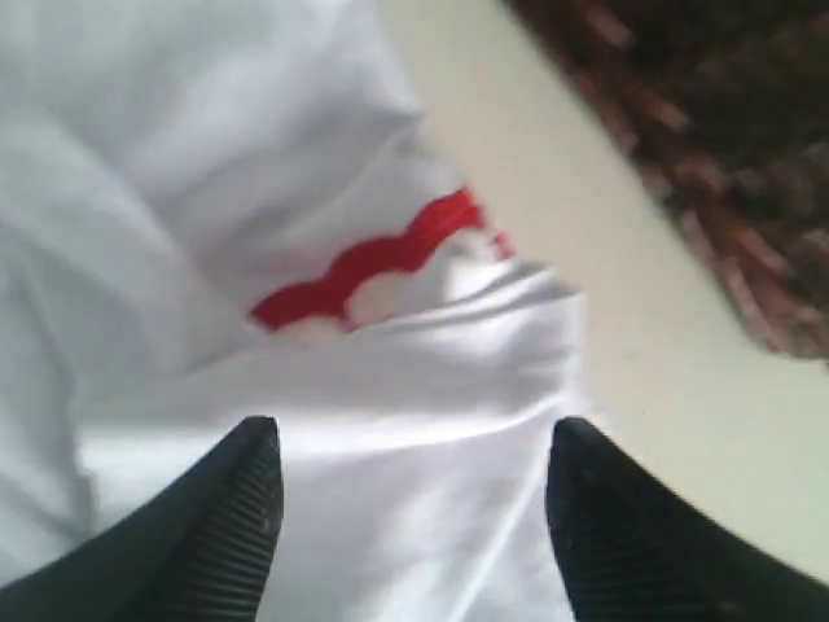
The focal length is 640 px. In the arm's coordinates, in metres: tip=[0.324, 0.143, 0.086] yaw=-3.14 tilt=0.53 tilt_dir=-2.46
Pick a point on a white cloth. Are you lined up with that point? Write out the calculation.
White cloth: pixel (416, 493)
Where the gripper would land: (301, 387)
Error right in the picture ~ 0.042 m
Error up in the picture ~ -0.039 m
Picture right, in the arm's axes = (cos(yaw), sin(yaw)) = (cos(-3.14), sin(-3.14)) = (-1.000, -0.002)
Picture up, in the arm's axes = (-sin(yaw), cos(yaw)) = (0.002, -1.000)
Move = error right * picture right + error up * picture up = 0.042 * (-1.000, -0.002) + (-0.039) * (0.002, -1.000) = (-0.042, 0.039) m
Goal = tip + move = (0.324, 0.143) + (-0.042, 0.039) = (0.282, 0.182) m
Distance to move = sqrt((-0.042)**2 + 0.039**2) = 0.057 m
Lined up (within 0.02 m)? 0.057 >= 0.02, so no
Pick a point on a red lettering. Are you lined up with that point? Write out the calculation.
Red lettering: pixel (374, 266)
Where the gripper would land: (301, 387)
Error right in the picture ~ 0.028 m
Error up in the picture ~ 0.037 m
Picture right, in the arm's axes = (cos(yaw), sin(yaw)) = (cos(-3.14), sin(-3.14)) = (-1.000, -0.002)
Picture up, in the arm's axes = (-sin(yaw), cos(yaw)) = (0.002, -1.000)
Move = error right * picture right + error up * picture up = 0.028 * (-1.000, -0.002) + 0.037 * (0.002, -1.000) = (-0.028, -0.037) m
Goal = tip + move = (0.324, 0.143) + (-0.028, -0.037) = (0.296, 0.106) m
Distance to move = sqrt((-0.028)**2 + (-0.037)**2) = 0.046 m
Lined up (within 0.02 m)? 0.046 >= 0.02, so no
